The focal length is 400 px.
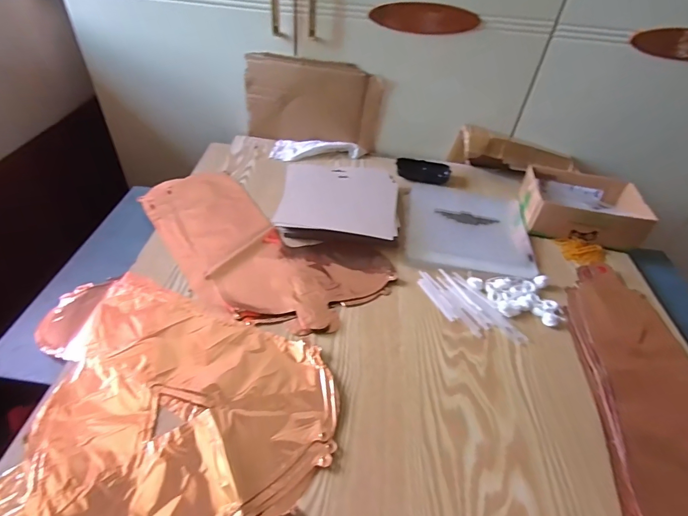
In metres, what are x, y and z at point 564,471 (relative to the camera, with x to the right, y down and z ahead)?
(0.234, 0.226, 0.443)

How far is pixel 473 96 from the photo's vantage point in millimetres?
779

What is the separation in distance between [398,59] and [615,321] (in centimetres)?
57.3

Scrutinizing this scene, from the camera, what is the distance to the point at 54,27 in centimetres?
86.3

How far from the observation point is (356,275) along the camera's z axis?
605mm

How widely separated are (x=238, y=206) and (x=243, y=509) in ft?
1.547

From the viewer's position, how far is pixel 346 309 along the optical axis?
56.4 centimetres

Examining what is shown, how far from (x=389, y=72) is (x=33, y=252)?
109.4 cm

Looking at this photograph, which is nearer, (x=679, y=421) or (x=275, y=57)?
(x=679, y=421)

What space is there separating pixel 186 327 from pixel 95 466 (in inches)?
6.88

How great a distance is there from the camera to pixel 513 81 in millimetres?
761

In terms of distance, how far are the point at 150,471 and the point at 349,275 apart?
13.42 inches

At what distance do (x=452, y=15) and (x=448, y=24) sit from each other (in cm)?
1.4

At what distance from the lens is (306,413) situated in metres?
0.447

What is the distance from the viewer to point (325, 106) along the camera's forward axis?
0.812 meters

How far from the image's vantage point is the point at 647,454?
0.459m

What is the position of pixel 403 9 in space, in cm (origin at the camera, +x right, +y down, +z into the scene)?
(10.5, -44.3, 68.8)

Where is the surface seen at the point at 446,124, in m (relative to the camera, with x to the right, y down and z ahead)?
(0.215, -0.282, 0.827)

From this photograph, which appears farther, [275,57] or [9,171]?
[9,171]

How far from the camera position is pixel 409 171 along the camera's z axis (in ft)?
2.691

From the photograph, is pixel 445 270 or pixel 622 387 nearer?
pixel 622 387

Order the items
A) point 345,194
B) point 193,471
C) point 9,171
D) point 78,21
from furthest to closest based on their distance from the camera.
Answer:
point 9,171 > point 78,21 > point 345,194 > point 193,471

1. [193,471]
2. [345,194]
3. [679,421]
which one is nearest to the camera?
[193,471]
